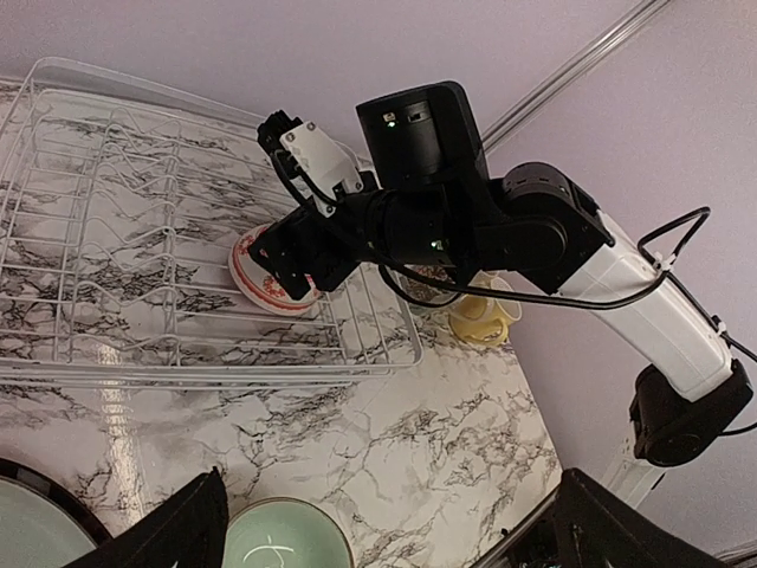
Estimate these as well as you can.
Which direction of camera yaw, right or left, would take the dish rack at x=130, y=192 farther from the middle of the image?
right
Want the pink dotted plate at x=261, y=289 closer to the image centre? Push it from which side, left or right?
left
